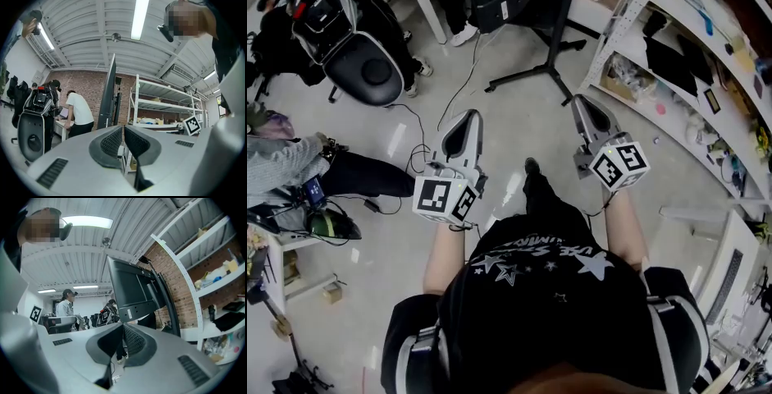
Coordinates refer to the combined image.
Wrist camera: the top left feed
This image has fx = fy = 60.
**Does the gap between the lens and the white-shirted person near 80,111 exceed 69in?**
no

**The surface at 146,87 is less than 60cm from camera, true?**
no

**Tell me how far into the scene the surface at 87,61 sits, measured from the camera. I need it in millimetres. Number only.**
1933

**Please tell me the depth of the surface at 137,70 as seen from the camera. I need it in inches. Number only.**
84.9

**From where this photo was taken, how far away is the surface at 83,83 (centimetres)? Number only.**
173.1

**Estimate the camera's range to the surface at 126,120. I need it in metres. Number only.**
1.479

